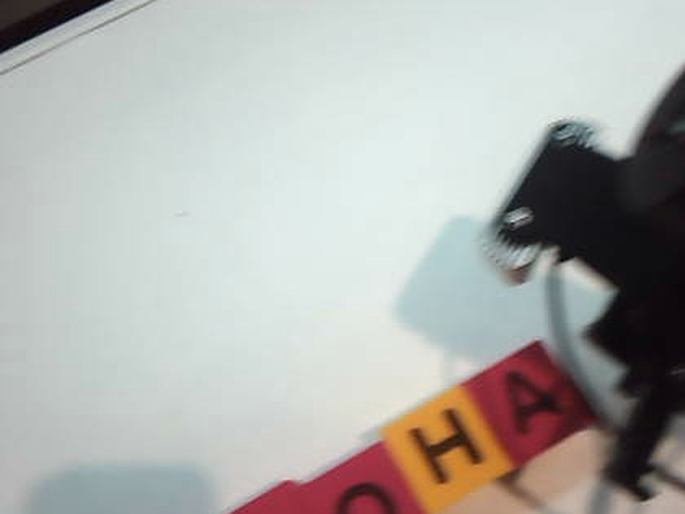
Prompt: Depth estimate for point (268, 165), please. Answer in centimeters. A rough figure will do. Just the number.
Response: 49

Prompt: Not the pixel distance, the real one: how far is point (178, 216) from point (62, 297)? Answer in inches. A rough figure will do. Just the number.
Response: 3

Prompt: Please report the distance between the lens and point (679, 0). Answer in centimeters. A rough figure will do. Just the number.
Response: 51

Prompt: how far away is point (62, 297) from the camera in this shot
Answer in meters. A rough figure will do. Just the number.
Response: 0.47

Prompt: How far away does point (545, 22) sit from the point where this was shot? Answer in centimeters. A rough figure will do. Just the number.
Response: 51

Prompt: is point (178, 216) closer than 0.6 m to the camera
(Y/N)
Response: Y

